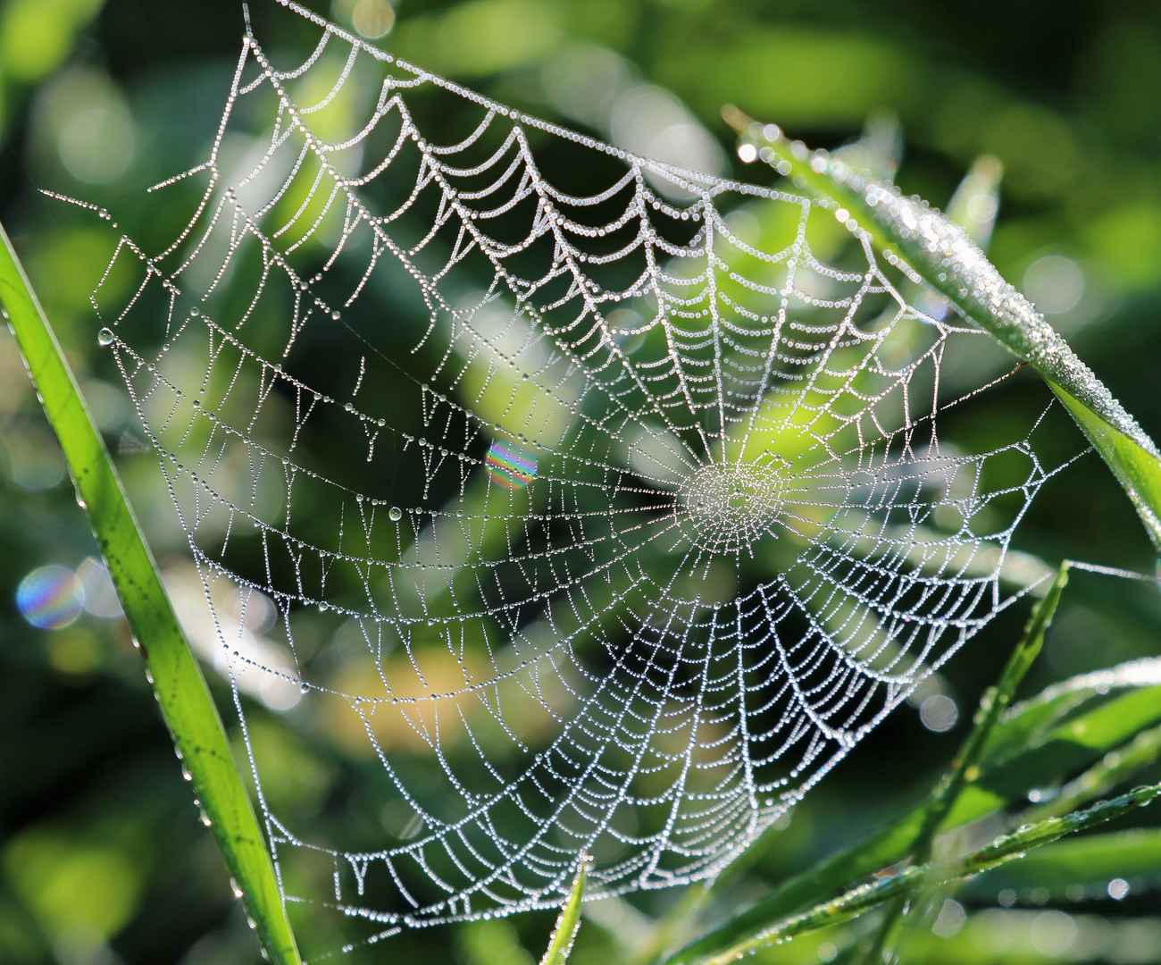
[request] teleop here, will the web center spiral fit between the pads at 40 mm open? Return JSON.
[reply] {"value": true}
[request] closest to cam between the green grass blade at (x=990, y=714) and the web center spiral? Return JSON.
[reply] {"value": "green grass blade"}
